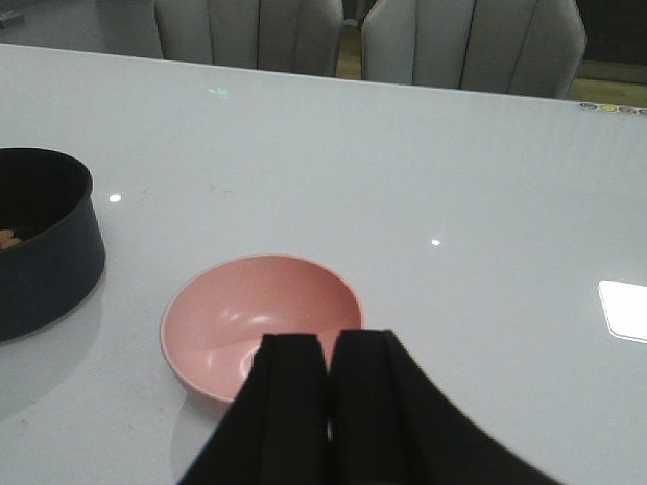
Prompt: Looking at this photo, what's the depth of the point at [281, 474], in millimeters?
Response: 72 mm

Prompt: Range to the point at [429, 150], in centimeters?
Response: 67.0 cm

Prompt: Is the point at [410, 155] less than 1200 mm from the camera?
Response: yep

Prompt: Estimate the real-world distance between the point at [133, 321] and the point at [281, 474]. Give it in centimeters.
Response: 37.6 cm

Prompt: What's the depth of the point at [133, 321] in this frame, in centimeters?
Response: 41.6 cm

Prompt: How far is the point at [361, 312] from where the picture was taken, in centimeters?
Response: 34.5 cm

